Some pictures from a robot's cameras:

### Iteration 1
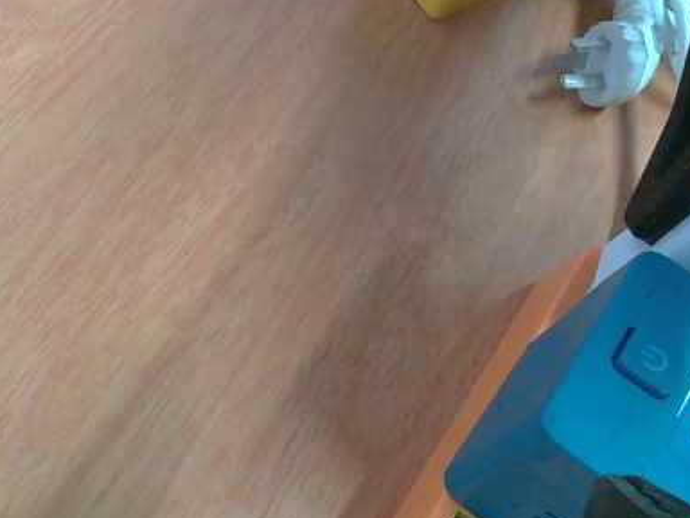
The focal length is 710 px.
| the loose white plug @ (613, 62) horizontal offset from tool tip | Right 14.5 centimeters |
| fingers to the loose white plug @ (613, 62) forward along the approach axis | 22.3 centimeters |

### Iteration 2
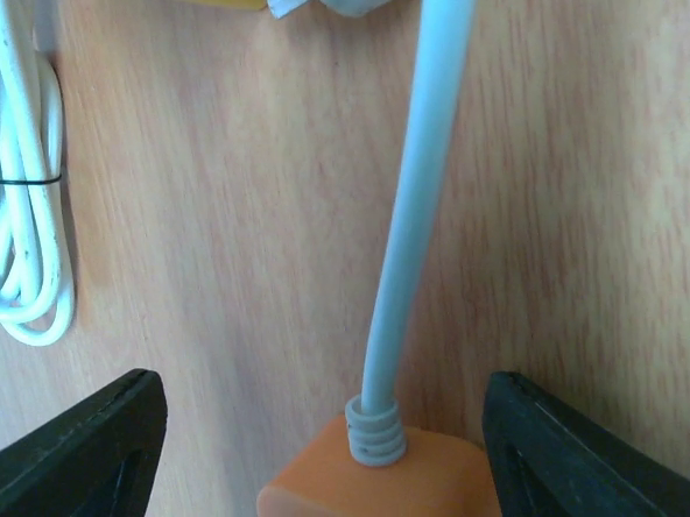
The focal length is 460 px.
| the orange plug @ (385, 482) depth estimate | 9.5 centimeters |
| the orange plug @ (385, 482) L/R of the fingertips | Right |

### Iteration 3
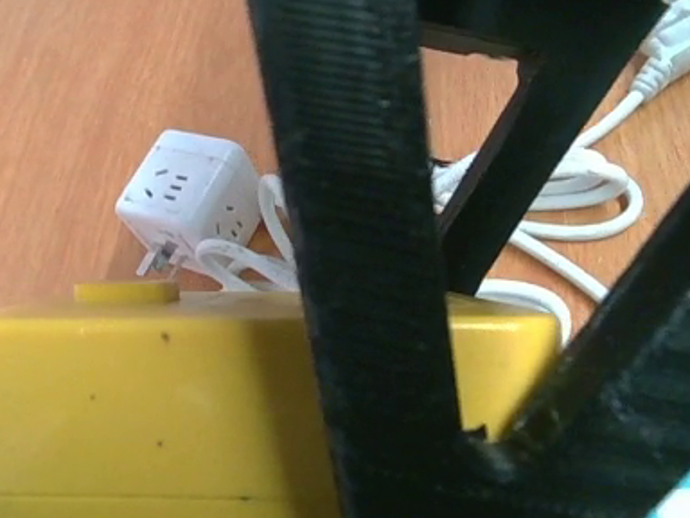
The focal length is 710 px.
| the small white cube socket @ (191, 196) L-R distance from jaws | Left 3.3 centimeters |

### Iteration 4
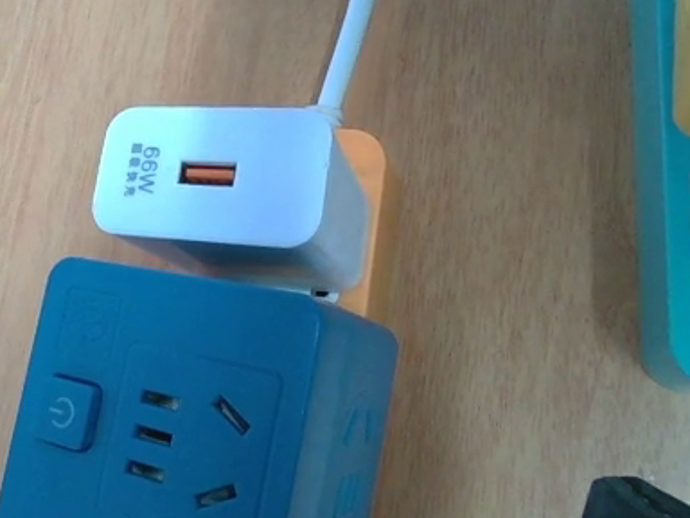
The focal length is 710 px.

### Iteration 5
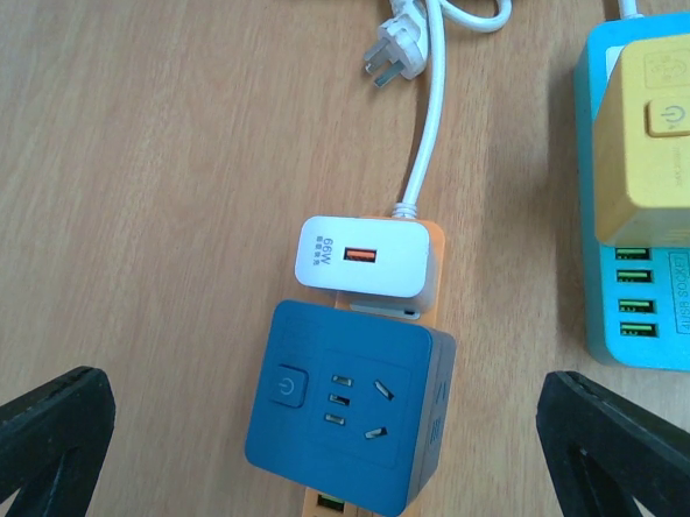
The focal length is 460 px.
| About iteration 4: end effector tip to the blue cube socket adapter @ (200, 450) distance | 2.7 centimeters |
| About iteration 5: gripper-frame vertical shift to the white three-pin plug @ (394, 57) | Up 4.9 centimeters |
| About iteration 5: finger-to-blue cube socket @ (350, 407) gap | 6.0 centimeters |
